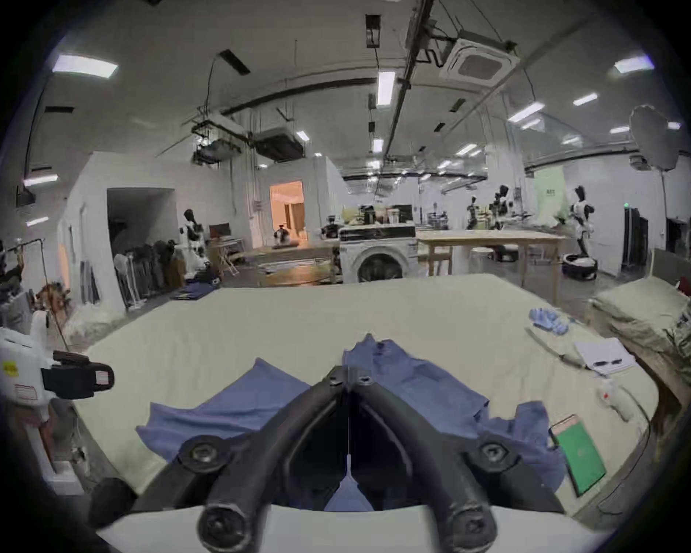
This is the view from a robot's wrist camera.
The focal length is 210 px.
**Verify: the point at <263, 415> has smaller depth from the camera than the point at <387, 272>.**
yes

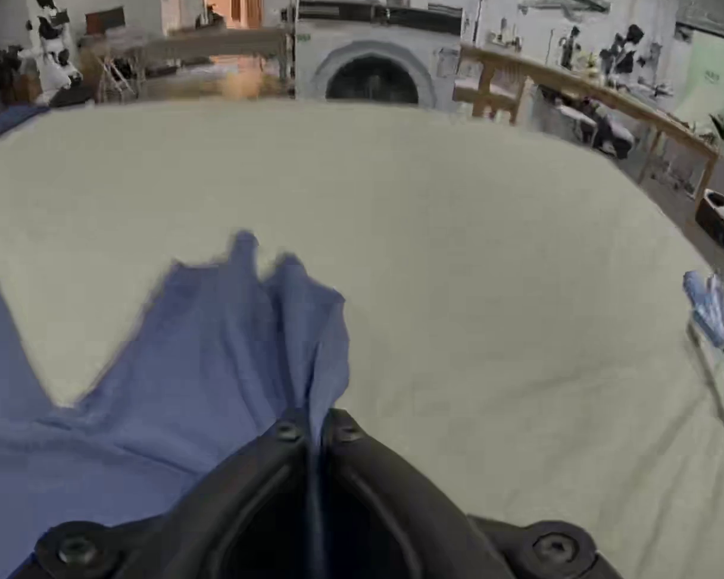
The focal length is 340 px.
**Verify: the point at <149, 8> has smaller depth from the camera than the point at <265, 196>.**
no

